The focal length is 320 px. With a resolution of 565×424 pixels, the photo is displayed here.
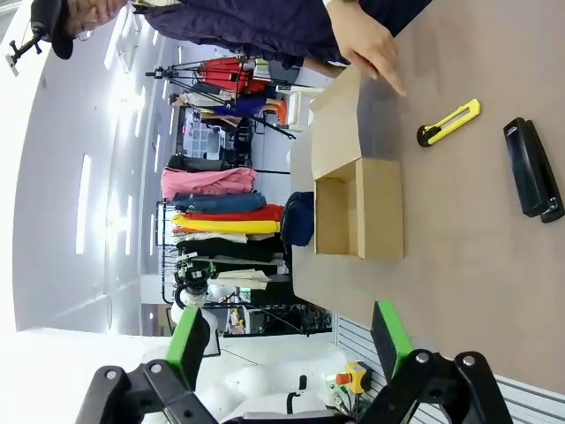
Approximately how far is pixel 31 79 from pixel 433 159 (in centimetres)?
277.4

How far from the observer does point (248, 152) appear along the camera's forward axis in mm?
7242

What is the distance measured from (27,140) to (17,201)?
0.48 meters

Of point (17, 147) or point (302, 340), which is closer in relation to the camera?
point (302, 340)

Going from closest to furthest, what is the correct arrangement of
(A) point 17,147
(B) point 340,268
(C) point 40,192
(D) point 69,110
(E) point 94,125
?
(B) point 340,268, (A) point 17,147, (C) point 40,192, (D) point 69,110, (E) point 94,125

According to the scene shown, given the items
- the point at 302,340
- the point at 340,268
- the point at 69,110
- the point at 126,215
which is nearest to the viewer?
the point at 340,268

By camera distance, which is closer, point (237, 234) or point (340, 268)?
point (340, 268)

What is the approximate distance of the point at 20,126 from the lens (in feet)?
5.70

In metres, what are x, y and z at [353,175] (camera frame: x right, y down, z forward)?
(0.162, -0.100, 0.717)

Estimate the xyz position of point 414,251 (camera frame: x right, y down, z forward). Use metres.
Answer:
(0.230, 0.056, 0.526)

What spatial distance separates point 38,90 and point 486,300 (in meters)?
2.90

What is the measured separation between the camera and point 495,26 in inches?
12.21

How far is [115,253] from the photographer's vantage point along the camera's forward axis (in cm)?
437.1

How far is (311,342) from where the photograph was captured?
4.585ft

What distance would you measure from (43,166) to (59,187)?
0.39m

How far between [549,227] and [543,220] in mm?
11

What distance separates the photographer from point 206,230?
2085mm

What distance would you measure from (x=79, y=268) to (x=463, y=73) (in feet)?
11.97

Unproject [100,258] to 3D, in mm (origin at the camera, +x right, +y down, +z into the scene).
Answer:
(-2384, 511, 3699)

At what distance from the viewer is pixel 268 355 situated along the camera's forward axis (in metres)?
1.29

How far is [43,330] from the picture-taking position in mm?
1759

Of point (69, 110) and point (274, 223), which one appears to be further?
point (69, 110)

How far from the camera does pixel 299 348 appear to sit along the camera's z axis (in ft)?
4.46
